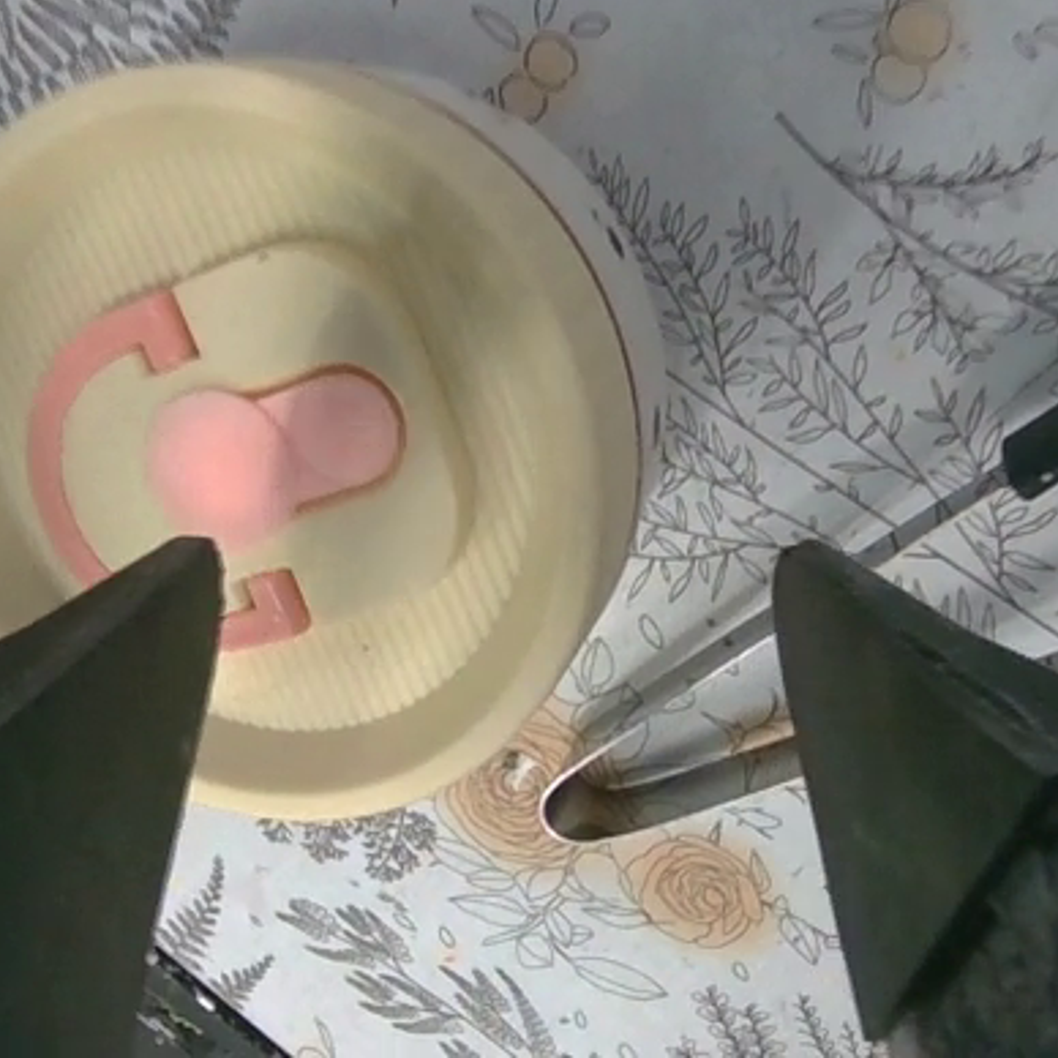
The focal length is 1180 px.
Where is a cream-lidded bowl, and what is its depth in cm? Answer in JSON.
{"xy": [276, 336], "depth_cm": 16.3}
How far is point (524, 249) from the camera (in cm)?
14.8
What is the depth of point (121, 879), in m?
0.114
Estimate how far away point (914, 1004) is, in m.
0.102
